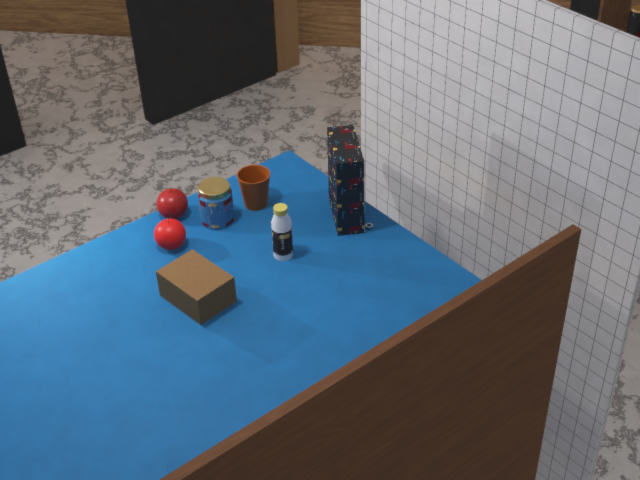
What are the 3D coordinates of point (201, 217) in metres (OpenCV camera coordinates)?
(-0.275, -0.052, 2.187)

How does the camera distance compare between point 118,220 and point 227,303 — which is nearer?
point 227,303

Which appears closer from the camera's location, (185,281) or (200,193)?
(185,281)

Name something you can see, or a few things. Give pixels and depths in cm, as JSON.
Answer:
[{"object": "box", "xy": [346, 179], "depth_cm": 206.4}, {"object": "bottle", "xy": [282, 233], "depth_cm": 204.7}]

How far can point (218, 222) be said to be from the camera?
7.129 ft

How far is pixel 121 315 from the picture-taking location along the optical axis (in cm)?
197.0

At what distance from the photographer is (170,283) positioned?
6.393 feet

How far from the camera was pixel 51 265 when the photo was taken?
6.903ft

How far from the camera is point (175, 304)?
198.0cm

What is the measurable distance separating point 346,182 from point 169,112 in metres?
2.46

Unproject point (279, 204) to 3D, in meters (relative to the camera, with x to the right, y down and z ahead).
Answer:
(-0.087, -0.077, 2.038)

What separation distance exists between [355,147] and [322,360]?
1.649ft

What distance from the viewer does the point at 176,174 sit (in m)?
4.02

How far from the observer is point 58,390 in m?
1.81

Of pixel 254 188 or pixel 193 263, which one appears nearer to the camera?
pixel 193 263

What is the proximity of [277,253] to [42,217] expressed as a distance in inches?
79.01

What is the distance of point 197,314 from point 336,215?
415 mm

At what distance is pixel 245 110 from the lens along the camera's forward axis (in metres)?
4.42
